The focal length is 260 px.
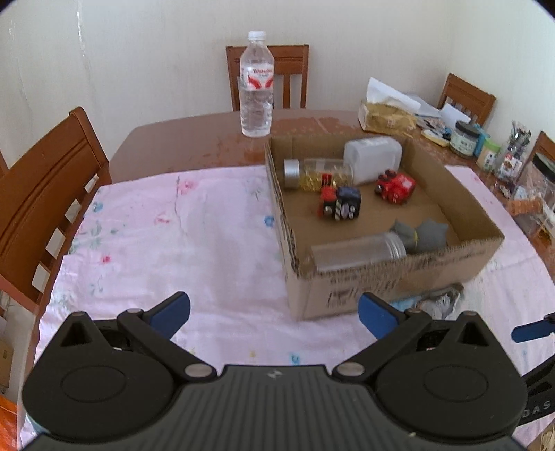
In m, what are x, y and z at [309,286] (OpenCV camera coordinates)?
(0.026, 0.039, 0.186)

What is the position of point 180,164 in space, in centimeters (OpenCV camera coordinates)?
(-16.9, -12.3, 43.3)

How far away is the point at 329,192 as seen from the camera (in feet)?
0.97

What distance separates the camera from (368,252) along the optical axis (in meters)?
0.22

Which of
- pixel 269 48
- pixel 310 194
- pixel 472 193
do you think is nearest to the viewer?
pixel 310 194

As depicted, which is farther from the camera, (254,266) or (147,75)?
(147,75)

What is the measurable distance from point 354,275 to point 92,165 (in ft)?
1.80

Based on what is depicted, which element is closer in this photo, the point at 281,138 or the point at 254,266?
the point at 254,266

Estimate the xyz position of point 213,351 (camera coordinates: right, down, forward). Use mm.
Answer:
(-55, 105, 209)

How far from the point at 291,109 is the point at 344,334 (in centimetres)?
58.5

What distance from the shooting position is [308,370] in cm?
5.9

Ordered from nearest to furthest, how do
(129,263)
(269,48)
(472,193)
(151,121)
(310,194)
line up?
(129,263) < (310,194) < (472,193) < (269,48) < (151,121)

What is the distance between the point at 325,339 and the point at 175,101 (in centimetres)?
129.1

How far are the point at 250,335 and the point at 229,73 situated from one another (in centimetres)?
115.9

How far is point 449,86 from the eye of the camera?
1.08 meters

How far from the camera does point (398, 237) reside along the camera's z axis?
0.736 ft

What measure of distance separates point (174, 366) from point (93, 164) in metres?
0.56

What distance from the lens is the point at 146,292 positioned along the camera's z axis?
247 mm

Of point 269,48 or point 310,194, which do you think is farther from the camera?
point 269,48

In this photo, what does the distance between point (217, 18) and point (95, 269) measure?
117.9cm

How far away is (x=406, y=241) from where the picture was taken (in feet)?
0.77

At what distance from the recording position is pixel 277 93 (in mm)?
1126

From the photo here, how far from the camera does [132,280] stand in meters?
0.26
